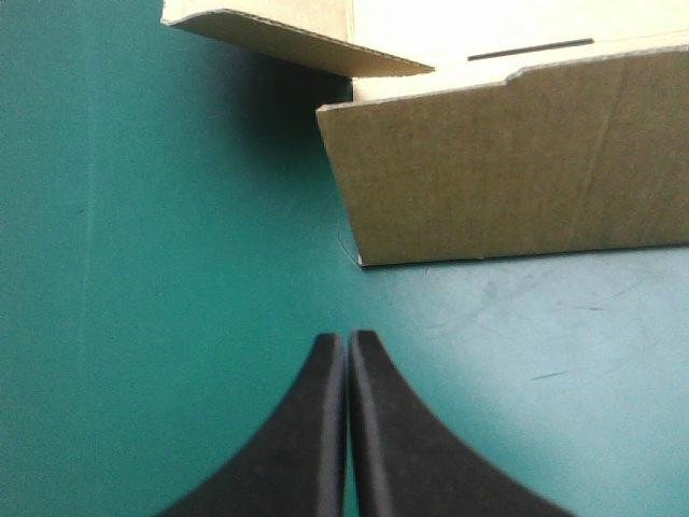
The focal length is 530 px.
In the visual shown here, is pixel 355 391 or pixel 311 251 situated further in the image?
pixel 311 251

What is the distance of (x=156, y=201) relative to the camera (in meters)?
0.28

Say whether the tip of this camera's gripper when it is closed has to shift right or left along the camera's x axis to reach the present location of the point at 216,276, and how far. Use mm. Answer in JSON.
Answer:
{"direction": "left", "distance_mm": 63}

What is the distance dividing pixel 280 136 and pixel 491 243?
0.12m

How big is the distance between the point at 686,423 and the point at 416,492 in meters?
0.20

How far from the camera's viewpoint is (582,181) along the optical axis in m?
0.19

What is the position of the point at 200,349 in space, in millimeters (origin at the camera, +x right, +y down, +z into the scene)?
(-67, 56, 256)

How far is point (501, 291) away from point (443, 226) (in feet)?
0.14

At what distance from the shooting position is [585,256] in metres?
0.23

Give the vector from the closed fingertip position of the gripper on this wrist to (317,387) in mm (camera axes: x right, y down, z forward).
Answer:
(-6, -5, -29)

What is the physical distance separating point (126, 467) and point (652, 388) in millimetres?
230

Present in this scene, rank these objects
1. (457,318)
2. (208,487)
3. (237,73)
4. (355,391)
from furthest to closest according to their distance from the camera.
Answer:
(237,73) → (457,318) → (355,391) → (208,487)

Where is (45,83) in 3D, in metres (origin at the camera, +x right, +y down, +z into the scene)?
(-0.176, -0.089, 0.322)

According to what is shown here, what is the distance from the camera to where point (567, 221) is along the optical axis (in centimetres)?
21.1

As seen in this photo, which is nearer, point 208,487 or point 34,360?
point 208,487

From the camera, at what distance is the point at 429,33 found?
276mm

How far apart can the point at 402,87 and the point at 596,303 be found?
0.14 meters

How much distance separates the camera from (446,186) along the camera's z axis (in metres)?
0.19

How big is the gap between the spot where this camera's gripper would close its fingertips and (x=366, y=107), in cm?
8.0

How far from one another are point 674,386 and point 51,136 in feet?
1.10

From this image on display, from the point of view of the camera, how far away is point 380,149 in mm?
176

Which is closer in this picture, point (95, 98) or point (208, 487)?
point (208, 487)

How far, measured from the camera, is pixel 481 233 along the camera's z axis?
0.22 meters

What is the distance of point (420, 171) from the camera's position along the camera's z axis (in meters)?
0.18

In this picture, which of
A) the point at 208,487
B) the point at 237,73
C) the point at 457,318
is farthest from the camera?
the point at 237,73

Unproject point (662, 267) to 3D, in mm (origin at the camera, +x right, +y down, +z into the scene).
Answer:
(134, 15, 223)

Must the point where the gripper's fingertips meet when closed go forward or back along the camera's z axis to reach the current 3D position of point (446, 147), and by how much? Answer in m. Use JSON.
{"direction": "forward", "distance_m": 0.054}
